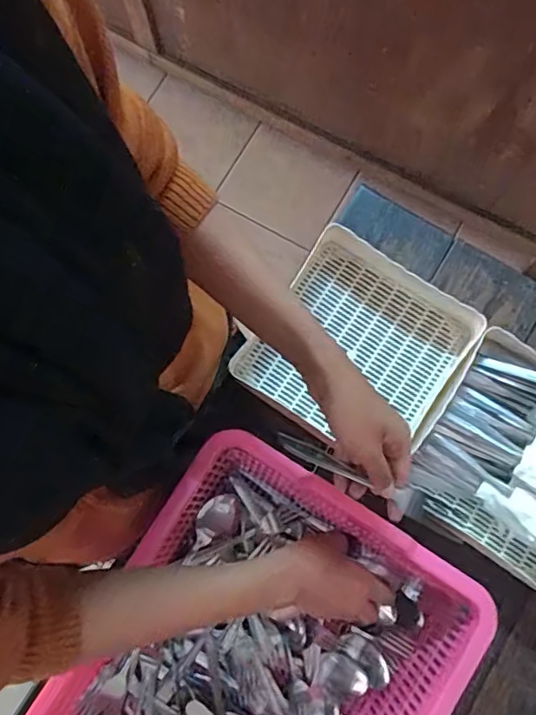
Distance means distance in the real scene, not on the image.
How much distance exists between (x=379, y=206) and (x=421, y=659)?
20.32 inches

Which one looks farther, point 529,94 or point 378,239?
point 529,94

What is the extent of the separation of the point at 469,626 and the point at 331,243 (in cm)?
43.5

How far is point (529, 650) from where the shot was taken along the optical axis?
1.937ft

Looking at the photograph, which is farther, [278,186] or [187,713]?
[278,186]

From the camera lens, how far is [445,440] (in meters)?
0.63

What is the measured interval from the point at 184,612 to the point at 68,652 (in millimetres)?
89

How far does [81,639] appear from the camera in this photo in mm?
375

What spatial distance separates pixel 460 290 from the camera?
2.236 ft

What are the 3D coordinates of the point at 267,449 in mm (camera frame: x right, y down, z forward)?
(0, 88, 529)

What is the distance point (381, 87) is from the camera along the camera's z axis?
115.4 cm

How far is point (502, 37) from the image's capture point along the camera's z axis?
90.5 centimetres

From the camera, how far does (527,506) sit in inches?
22.93

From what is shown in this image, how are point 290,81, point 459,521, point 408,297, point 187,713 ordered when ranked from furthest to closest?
point 290,81 → point 408,297 → point 459,521 → point 187,713

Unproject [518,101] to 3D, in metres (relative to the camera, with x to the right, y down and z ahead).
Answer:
(0.449, -0.460, 1.001)

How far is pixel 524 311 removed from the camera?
673 millimetres

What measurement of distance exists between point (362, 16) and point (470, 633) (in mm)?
1015

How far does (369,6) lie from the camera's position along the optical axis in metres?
0.99

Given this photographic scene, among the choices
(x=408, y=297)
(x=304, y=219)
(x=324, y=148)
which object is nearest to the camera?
(x=408, y=297)

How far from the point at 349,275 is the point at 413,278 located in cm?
8.2

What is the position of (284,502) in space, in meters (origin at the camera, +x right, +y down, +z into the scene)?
(0.018, 0.159, 0.610)

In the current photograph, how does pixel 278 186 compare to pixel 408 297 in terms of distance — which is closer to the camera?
pixel 408 297

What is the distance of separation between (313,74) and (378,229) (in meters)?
0.68
